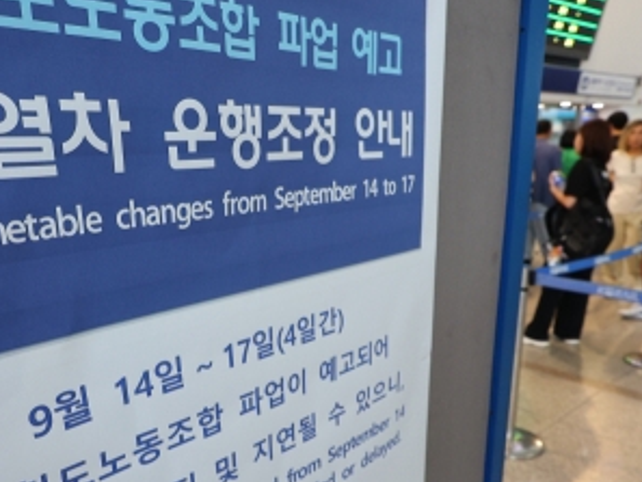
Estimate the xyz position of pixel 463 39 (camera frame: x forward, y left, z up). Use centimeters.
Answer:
(89, -20, 27)

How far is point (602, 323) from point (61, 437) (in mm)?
5228

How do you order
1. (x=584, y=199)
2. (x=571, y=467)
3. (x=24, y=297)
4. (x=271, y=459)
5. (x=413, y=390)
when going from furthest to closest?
(x=584, y=199)
(x=571, y=467)
(x=413, y=390)
(x=271, y=459)
(x=24, y=297)

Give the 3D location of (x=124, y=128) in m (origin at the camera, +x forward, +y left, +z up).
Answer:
(0.53, 0.17, 0.09)

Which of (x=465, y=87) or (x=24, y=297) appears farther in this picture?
(x=465, y=87)

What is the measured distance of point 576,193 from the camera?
4.14 meters

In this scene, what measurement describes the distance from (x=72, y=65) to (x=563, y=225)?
4135 millimetres

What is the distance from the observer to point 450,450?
103cm

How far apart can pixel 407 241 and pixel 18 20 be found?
1.77ft

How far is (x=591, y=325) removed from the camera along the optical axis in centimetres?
498

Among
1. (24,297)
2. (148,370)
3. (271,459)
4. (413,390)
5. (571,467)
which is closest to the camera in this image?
(24,297)

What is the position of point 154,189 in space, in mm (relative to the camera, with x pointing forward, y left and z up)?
(551, 152, 44)

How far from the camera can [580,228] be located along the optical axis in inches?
161

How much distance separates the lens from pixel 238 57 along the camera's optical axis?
1.99 feet

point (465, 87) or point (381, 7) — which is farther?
point (465, 87)

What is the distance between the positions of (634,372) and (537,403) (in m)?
0.92

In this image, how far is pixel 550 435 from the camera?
3.04 m

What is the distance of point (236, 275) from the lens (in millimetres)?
629

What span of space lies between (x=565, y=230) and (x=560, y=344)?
891mm

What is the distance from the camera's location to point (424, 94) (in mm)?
830

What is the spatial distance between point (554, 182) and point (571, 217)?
1.12m

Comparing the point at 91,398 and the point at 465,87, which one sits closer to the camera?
the point at 91,398

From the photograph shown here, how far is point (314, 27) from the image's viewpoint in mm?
678
